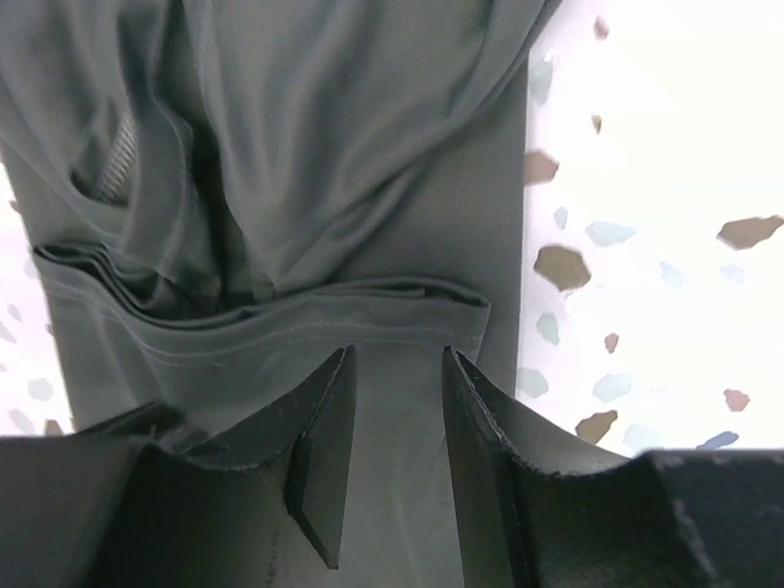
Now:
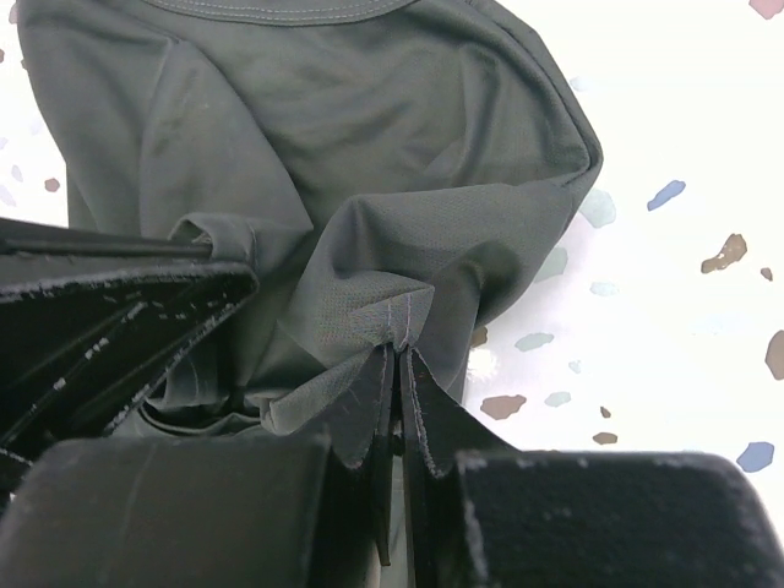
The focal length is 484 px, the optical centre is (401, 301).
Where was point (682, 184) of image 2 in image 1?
[734, 436]
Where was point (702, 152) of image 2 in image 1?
[760, 412]
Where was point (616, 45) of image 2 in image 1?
[691, 301]
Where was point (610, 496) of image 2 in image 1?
on the gripper
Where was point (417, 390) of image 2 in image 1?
on the gripper
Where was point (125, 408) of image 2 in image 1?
moved
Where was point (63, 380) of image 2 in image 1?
out of view
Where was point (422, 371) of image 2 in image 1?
on the gripper
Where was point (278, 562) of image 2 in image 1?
on the gripper
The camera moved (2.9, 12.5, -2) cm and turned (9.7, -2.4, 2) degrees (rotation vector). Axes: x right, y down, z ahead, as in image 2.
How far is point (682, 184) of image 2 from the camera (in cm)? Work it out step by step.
Match in image 1: (734, 436)
Lens distortion: small
Without the rotation = (734, 436) rotated by (-9.7, 2.4, -2) degrees = (794, 522)
Parallax in y = 522 - 184 = 338 px
Pixels from centre = 522 - 301 = 221 px
Depth = (focal length * move down - pixels from centre * move ahead) / parallax = (484 * 12.5 - 221 * (-2)) / 338 = (6050 - (-442)) / 338 = 6492 / 338 = 19.2 cm
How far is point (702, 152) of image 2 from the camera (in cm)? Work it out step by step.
Match in image 1: (760, 412)
Lens distortion: small
Without the rotation = (760, 412) rotated by (-9.7, 2.4, -2) degrees = (819, 494)
Parallax in y = 494 - 152 = 342 px
Pixels from centre = 494 - 301 = 193 px
Depth = (focal length * move down - pixels from centre * move ahead) / parallax = (484 * 12.5 - 193 * (-2)) / 342 = (6050 - (-386)) / 342 = 6436 / 342 = 18.8 cm
